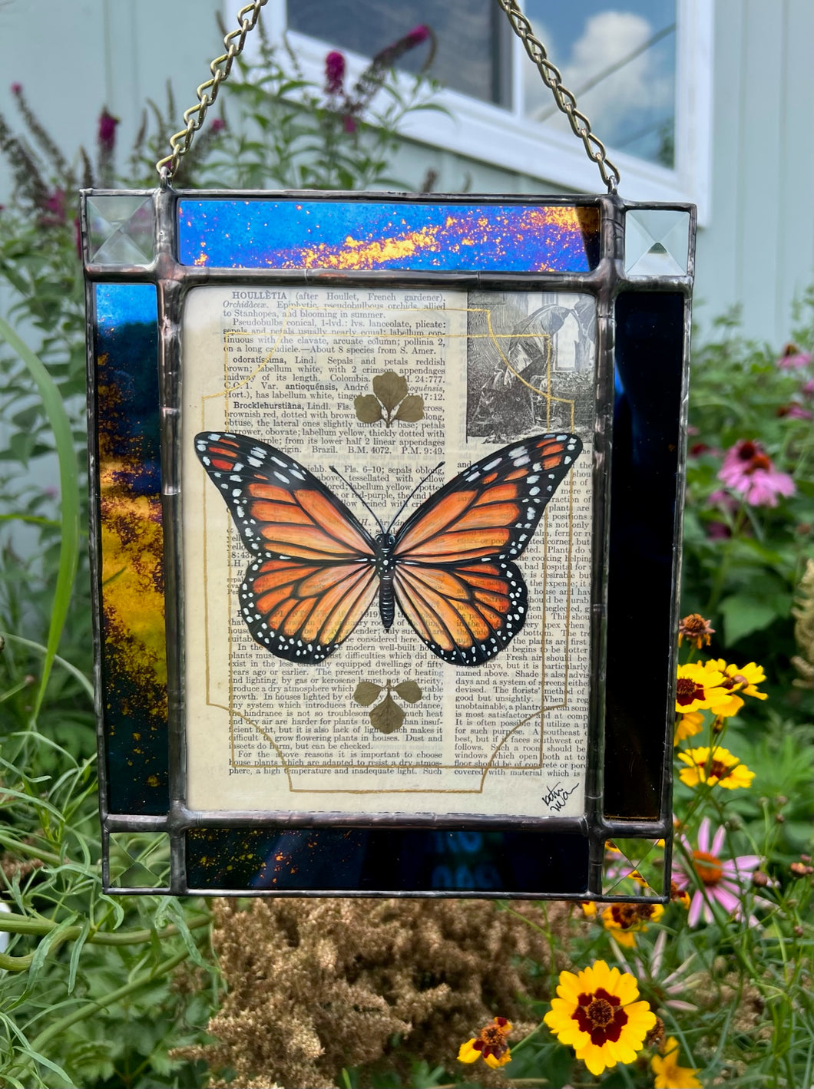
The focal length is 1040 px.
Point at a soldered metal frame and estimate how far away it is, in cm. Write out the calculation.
Pixel: (173, 534)
Opposite edges: (364, 196), (413, 893)
Apparent span = √((413 - 364)² + (893 - 196)²) = 699 px
Real span ≈ 23.1 cm
Depth = focal length · real span / apparent span = 1040 · 23.1 / 699 = 34.4 cm
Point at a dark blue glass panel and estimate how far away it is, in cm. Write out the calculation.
Pixel: (129, 549)
Opposite edges: (120, 283), (137, 810)
Apparent span = √((137 - 120)² + (810 - 283)²) = 527 px
Real span ≈ 17.5 cm
Depth = focal length · real span / apparent span = 1040 · 17.5 / 527 = 34.5 cm
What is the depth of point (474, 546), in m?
0.35
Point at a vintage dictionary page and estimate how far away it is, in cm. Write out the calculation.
Pixel: (392, 673)
Opposite edges: (387, 290), (392, 808)
Apparent span = √((392 - 387)² + (808 - 290)²) = 518 px
Real span ≈ 17.4 cm
Depth = focal length · real span / apparent span = 1040 · 17.4 / 518 = 34.9 cm
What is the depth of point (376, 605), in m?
0.35
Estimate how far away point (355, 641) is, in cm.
34.9
